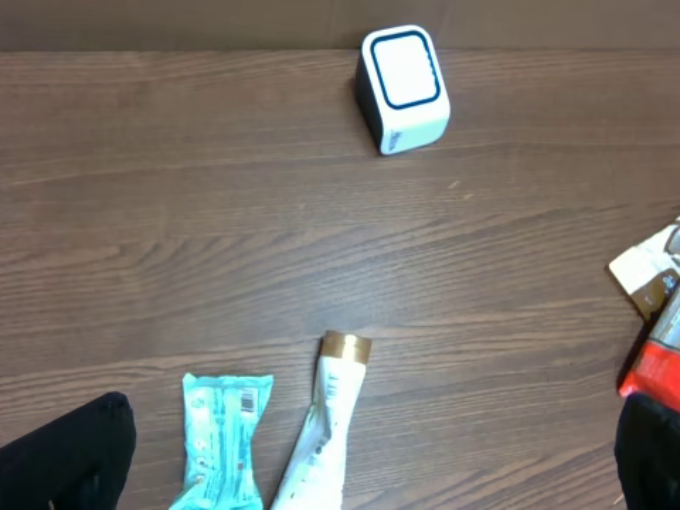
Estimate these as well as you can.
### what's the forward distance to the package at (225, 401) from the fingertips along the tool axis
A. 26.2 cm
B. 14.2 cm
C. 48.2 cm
A

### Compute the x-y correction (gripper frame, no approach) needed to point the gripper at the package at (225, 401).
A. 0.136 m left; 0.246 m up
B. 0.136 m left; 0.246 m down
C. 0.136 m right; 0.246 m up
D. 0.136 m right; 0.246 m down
B

